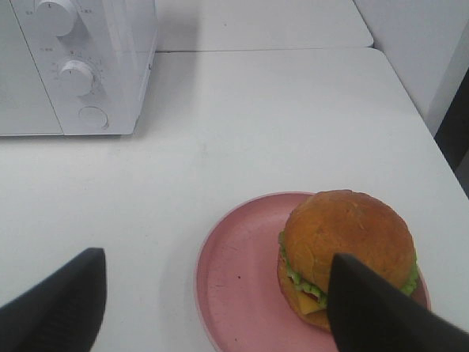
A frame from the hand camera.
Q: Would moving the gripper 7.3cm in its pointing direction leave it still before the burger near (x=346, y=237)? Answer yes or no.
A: Yes
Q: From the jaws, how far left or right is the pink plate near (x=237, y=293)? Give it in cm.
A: 1.8cm right
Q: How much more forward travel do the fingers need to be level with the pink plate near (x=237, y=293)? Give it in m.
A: About 0.186m
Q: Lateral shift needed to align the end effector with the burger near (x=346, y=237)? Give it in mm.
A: 85mm right
